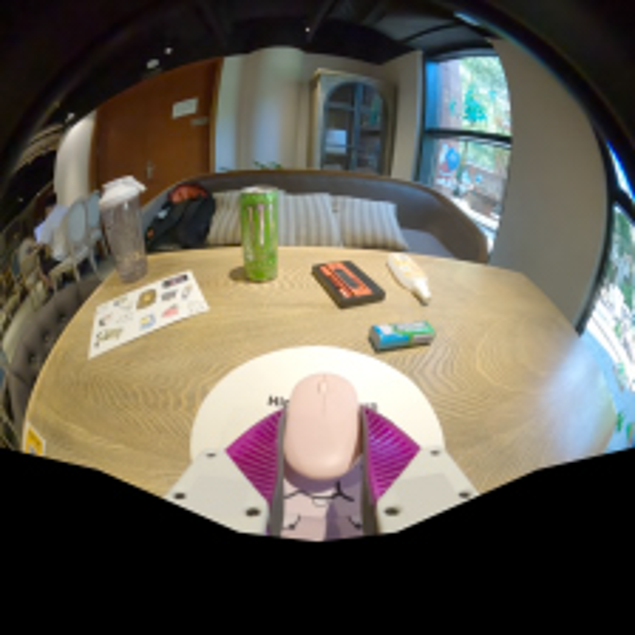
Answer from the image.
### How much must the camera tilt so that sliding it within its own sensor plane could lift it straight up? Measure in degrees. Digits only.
38

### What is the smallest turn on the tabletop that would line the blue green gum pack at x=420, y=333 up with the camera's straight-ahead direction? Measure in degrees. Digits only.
75

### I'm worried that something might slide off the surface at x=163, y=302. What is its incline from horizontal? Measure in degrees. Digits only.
1

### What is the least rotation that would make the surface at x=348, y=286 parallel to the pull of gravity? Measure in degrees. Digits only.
88

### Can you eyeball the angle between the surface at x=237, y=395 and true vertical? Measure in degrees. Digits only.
90

